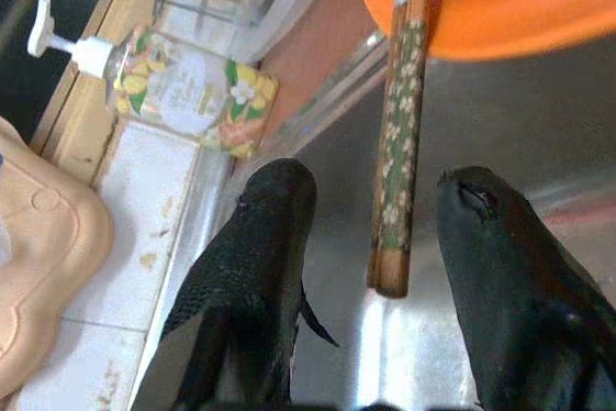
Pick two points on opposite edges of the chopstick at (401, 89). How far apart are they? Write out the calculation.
Real span ≈ 1.0 cm
Opposite edges: (385, 88), (423, 91)
Apparent span = √((423 − 385)² + (91 − 88)²) = 38 px
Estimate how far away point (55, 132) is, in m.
0.439
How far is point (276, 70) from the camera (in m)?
0.409
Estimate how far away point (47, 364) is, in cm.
35.9
